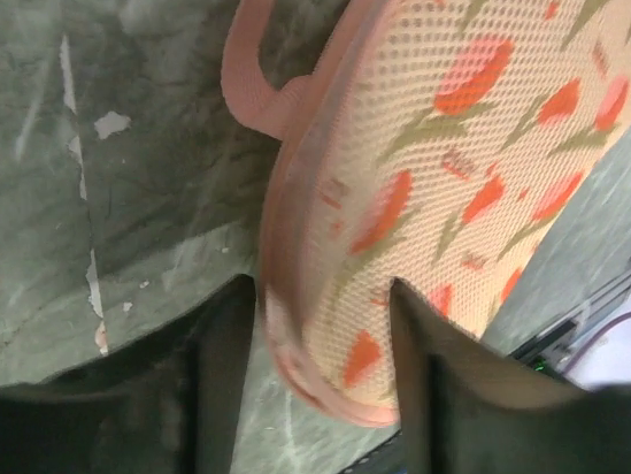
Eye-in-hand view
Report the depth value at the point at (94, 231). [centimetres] 14.2 cm
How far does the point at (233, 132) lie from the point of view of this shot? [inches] 6.1 in
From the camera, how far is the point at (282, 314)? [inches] 6.0 in
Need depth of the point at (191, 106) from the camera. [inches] 5.6 in
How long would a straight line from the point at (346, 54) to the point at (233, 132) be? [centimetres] 4.6 cm
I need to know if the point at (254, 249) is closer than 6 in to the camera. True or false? False
